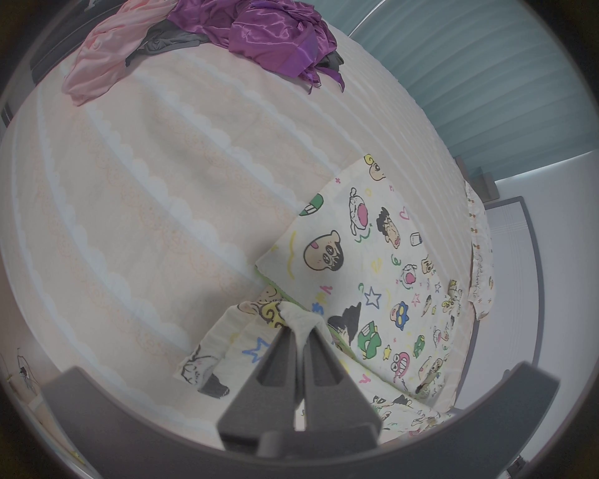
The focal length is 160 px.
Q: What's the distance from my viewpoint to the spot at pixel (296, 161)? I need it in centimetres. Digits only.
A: 16.6
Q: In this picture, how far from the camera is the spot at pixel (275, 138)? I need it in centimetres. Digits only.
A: 15.9
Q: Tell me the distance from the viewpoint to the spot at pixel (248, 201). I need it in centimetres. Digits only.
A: 13.7
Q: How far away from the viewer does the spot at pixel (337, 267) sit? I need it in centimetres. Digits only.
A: 15.9
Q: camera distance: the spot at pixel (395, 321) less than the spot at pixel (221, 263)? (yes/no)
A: no
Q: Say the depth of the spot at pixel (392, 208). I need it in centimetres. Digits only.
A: 21.9
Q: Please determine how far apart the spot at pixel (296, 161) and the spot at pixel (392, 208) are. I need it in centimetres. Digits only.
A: 15.7
